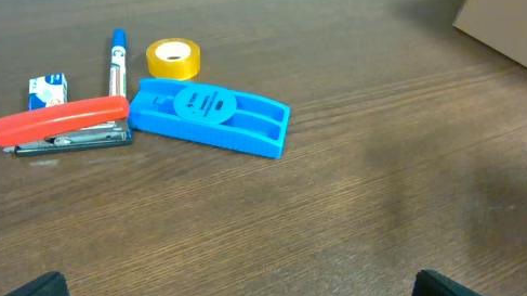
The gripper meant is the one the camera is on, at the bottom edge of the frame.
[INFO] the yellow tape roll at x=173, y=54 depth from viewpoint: 0.359 meters.
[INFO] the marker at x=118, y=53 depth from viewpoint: 0.362 meters.
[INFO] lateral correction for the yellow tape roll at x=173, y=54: Left.
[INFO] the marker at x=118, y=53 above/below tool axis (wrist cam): 0.016 meters up.
